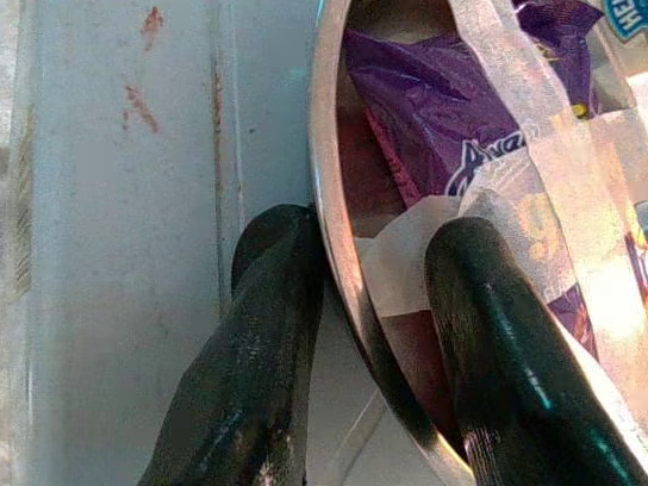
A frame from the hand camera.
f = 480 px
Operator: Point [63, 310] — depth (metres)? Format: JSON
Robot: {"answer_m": 0.083}
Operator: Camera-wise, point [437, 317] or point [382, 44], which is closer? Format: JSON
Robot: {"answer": "point [437, 317]"}
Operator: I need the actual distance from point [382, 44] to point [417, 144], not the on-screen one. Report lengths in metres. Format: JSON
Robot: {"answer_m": 0.026}
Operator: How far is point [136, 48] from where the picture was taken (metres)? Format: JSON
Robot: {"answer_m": 0.097}
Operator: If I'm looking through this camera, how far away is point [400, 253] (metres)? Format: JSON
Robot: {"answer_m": 0.116}
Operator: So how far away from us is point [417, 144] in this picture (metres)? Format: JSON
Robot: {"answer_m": 0.112}
